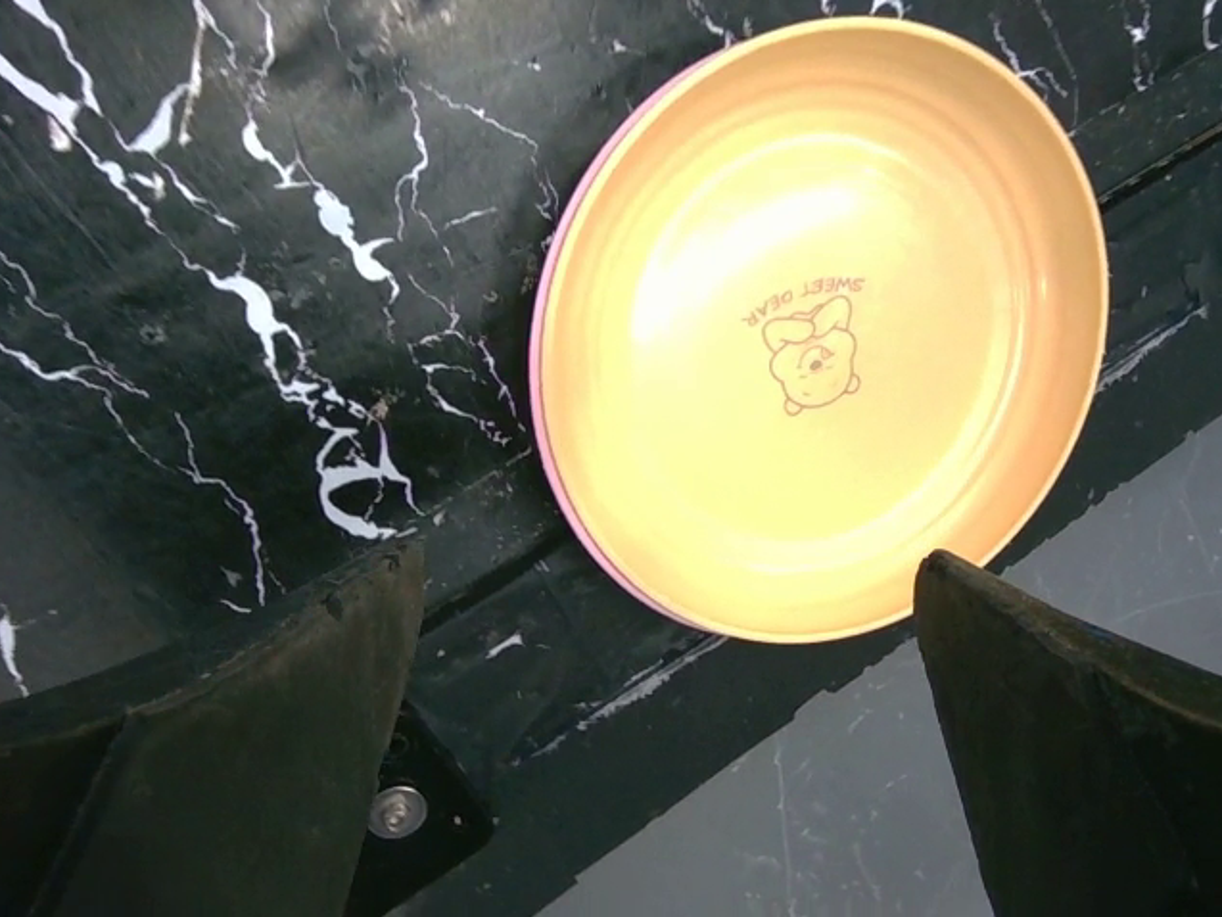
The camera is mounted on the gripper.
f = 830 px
I need the width of the orange plate. Answer: 197 millimetres.
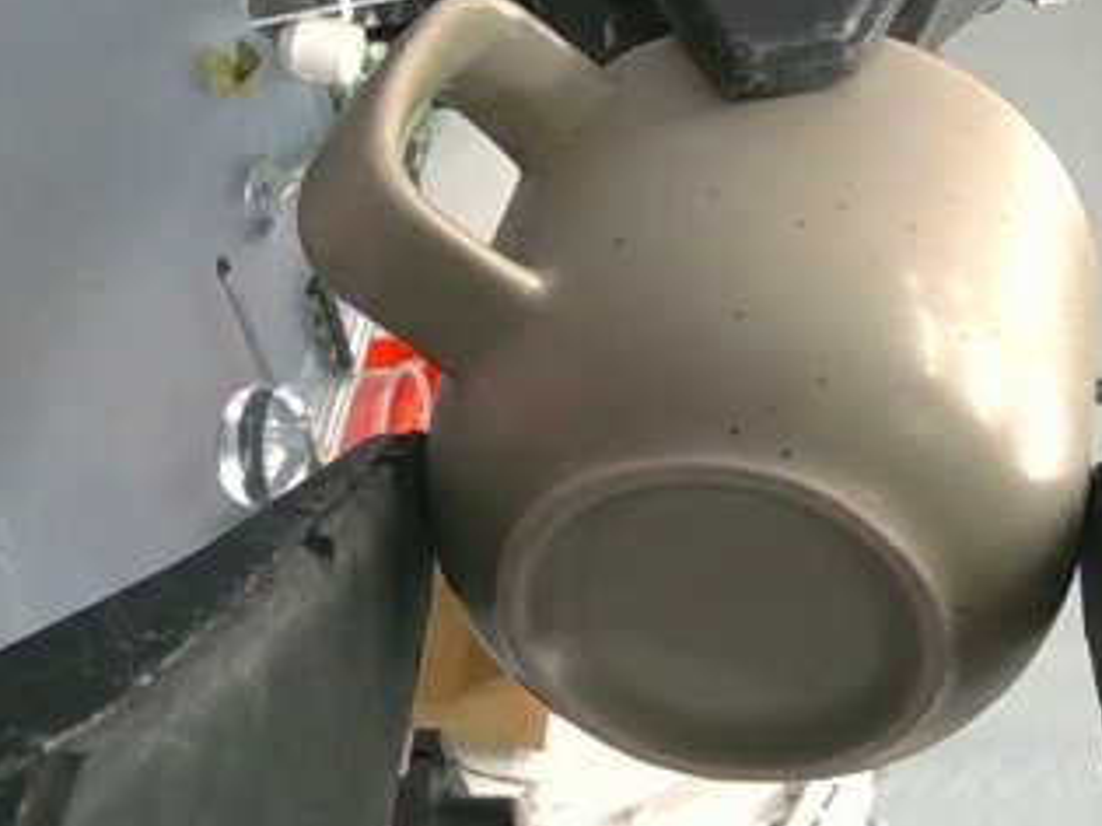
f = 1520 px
I need the width of the mug. Answer: 56 millimetres.
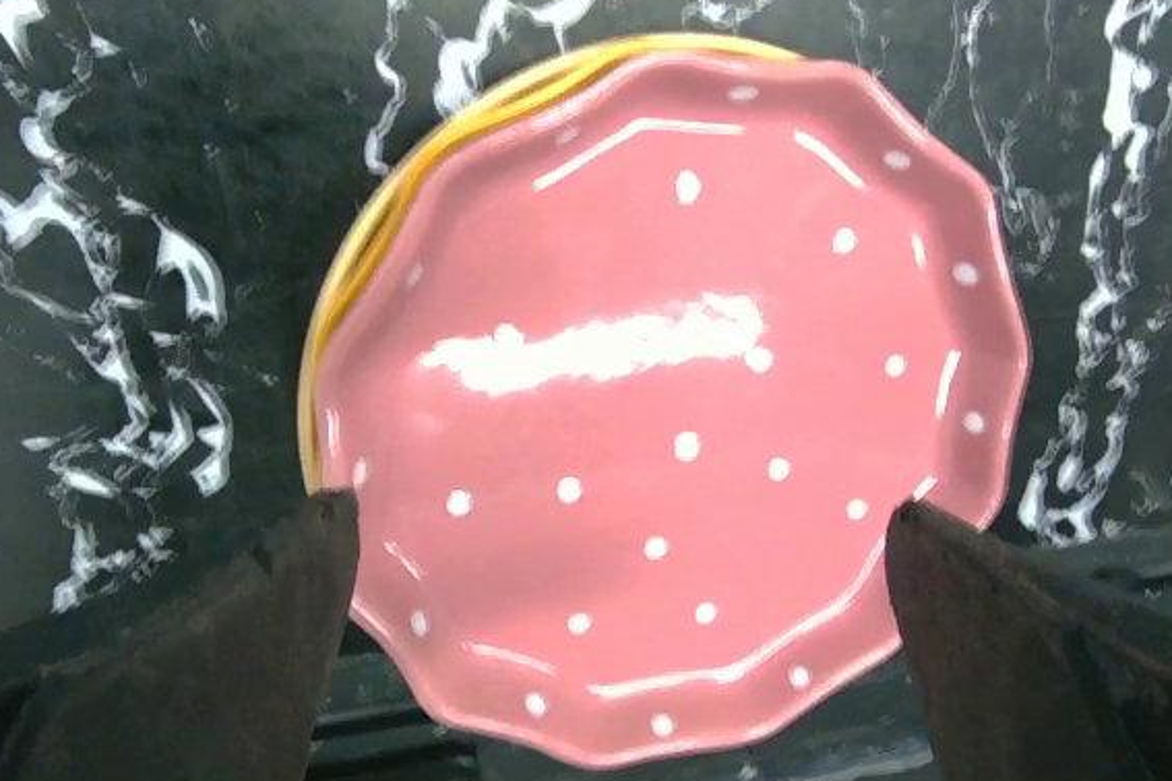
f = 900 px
I need the width of the pink plate seen at (674,352). Answer: 190 millimetres.
